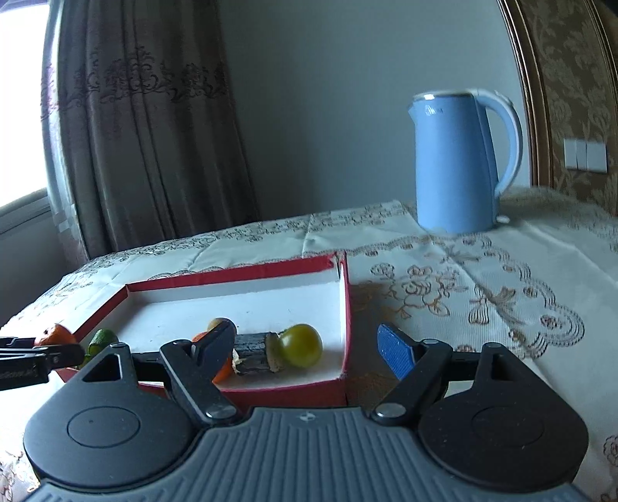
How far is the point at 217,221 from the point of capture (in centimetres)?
128.8

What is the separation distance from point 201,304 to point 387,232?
312mm

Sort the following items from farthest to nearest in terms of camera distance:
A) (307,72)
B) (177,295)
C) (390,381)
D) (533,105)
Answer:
(307,72), (533,105), (177,295), (390,381)

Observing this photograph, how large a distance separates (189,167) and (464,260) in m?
1.103

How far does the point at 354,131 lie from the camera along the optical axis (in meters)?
1.088

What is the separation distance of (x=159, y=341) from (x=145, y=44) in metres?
1.132

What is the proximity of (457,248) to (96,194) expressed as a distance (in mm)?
994

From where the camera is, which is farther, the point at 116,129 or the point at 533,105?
the point at 116,129

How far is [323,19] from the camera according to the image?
935mm

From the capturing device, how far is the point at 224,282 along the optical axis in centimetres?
35.4

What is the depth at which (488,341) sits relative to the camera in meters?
0.200

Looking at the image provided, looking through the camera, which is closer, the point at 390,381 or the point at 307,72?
the point at 390,381

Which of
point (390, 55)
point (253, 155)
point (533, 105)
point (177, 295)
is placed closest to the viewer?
point (177, 295)

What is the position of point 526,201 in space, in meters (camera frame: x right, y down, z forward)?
(0.493, -0.125, 0.503)

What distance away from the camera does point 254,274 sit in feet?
1.141

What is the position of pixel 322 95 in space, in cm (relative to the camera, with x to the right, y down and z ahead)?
(6.6, -67.8, 107.8)

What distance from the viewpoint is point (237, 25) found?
3.481ft

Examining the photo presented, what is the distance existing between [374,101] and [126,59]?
0.993 metres

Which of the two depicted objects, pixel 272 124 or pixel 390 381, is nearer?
pixel 390 381

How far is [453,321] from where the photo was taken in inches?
9.32

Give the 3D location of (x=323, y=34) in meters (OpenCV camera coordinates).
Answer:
(0.072, -0.955, 0.964)

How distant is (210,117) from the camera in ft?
3.870

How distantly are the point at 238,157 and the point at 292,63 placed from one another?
52.2 cm
